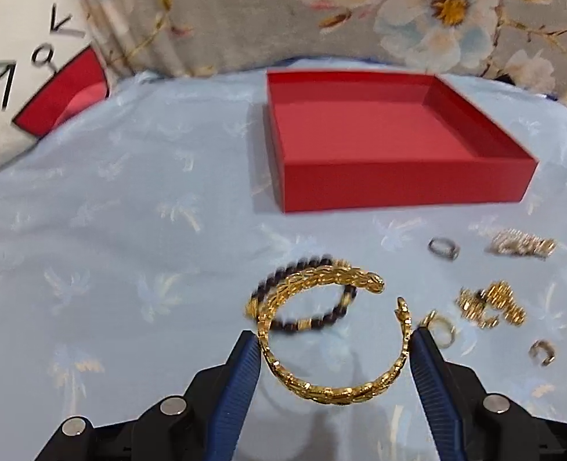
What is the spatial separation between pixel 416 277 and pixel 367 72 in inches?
12.68

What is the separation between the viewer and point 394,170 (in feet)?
0.86

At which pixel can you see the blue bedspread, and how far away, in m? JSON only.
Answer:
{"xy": [71, 244], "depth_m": 0.254}

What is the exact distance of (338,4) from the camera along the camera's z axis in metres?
0.49

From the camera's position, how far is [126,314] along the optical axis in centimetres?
20.5

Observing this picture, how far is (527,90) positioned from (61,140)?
0.81 metres

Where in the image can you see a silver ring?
[444, 248]

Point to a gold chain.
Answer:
[492, 305]

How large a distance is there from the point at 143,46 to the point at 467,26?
0.57 m

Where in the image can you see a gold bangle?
(332, 331)

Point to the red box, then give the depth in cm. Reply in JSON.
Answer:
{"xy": [393, 145], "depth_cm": 37.4}

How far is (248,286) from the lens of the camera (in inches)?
8.81

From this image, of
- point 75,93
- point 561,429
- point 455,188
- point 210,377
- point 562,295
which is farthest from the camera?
point 75,93

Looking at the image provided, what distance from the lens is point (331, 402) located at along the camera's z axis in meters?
0.11

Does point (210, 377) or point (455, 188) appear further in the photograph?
point (455, 188)

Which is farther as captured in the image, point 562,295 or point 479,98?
point 479,98

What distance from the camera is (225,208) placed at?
0.952ft

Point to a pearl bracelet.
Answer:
(522, 244)

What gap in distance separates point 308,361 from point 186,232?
0.458 feet

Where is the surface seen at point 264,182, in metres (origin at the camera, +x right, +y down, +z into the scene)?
(-0.017, -0.043, 0.320)

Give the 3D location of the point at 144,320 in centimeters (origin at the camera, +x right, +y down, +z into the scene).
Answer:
(-8.6, 5.4, 20.2)

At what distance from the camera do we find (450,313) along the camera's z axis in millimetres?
203

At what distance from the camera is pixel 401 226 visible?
0.886ft
